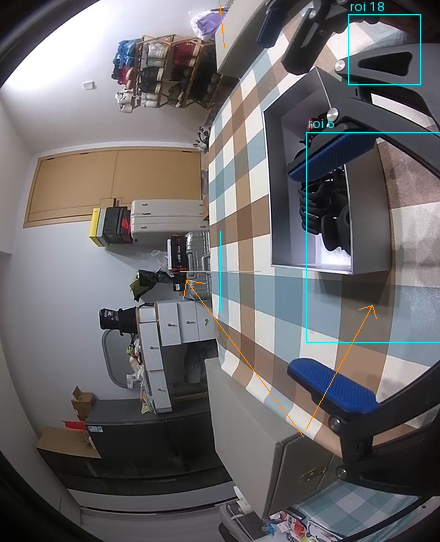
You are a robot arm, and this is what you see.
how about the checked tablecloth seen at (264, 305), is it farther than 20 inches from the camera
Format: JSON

{"value": false}

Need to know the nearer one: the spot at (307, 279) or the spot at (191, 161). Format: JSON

{"value": "spot at (307, 279)"}

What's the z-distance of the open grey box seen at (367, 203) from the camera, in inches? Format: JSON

{"value_in": 4.7}

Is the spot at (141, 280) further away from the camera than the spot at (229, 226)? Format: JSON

{"value": true}

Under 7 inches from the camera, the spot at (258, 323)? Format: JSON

{"value": false}

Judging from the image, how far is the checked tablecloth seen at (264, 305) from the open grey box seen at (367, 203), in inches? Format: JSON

{"value_in": 9.7}

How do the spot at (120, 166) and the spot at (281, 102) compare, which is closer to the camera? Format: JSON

{"value": "spot at (281, 102)"}

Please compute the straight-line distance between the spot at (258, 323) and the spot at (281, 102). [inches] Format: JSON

{"value_in": 13.2}

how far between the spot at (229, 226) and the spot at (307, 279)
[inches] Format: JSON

{"value_in": 10.4}

